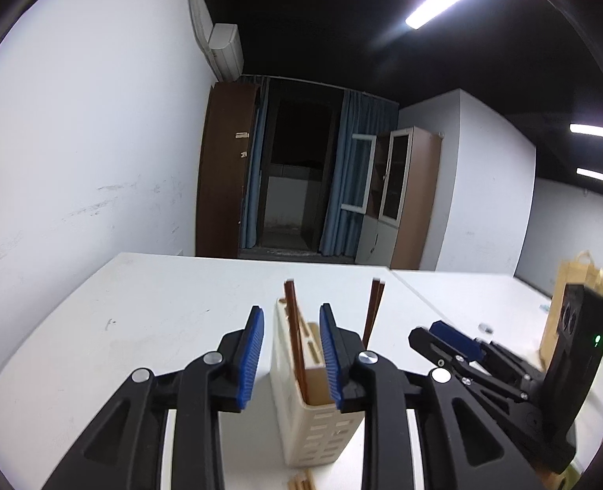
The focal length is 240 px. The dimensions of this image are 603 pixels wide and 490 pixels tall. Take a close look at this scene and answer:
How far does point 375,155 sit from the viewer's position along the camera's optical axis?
2597mm

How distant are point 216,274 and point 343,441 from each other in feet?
2.008

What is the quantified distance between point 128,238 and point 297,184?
9.157 feet

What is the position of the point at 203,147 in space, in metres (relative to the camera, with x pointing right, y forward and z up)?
(-0.852, 1.883, 0.869)

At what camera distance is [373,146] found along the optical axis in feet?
8.509

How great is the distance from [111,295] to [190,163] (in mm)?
1478

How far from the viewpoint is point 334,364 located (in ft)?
0.260

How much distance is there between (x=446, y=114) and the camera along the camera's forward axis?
5.931ft

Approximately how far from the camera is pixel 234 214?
2.108m

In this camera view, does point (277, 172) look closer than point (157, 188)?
No

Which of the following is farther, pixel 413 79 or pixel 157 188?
pixel 413 79

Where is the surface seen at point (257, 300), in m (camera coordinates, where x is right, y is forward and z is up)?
(-0.114, 0.602, -0.142)

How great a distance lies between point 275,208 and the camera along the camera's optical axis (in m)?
3.489

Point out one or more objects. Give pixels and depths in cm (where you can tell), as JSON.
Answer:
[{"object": "white table", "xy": [160, 306], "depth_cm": 49.2}, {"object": "brown paper bag", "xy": [554, 312]}, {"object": "cream slotted utensil holder", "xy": [317, 424], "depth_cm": 17.1}]

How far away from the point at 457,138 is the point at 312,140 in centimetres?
185.3

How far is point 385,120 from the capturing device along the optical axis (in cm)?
273.8

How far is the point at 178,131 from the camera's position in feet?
4.285

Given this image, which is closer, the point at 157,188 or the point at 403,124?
the point at 157,188
